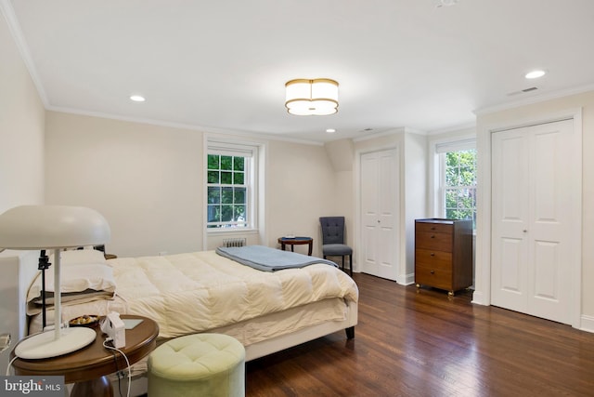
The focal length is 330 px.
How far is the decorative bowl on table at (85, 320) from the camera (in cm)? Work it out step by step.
Edge pixels: (68, 321), (99, 320)
Real size ≈ 15.2 cm
Apparent size = √((99 - 68)² + (321 - 320)²) = 31 px
Distance from the camera = focal length · real size / apparent size = 330 · 15.2 / 31 = 161.8 cm
